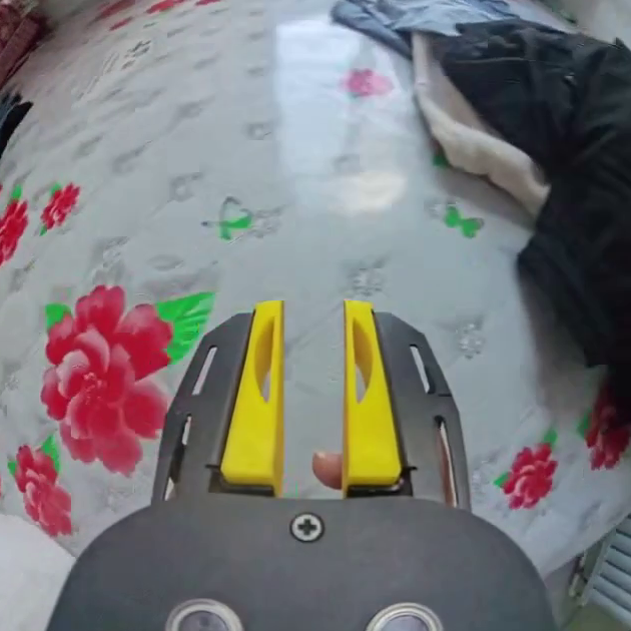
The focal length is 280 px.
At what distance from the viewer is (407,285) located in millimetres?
276

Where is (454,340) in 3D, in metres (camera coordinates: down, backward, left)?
(0.025, -0.266, -0.140)

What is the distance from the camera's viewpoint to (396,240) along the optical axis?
286 mm

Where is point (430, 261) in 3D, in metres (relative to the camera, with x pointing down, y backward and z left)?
(-0.056, -0.281, -0.121)

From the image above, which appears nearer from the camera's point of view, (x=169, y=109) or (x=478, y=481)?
(x=478, y=481)

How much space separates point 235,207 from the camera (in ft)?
0.967

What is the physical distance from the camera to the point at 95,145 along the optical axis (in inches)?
13.03

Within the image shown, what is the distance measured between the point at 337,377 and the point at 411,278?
0.123 meters

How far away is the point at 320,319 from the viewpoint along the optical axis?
0.881ft

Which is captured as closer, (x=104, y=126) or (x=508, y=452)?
(x=508, y=452)

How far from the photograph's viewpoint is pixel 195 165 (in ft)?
1.015

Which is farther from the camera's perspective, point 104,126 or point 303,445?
point 104,126

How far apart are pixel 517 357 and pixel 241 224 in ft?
1.097

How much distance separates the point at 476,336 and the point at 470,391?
0.057m

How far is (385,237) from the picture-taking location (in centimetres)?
28.6

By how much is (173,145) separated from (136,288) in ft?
0.692

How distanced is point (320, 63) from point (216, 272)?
0.386m

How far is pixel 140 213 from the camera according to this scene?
29.7 cm

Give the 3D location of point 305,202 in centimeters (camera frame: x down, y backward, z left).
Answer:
(-12.3, -29.5, 1.0)

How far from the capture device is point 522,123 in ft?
0.816

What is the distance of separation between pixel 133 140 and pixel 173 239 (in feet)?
0.719
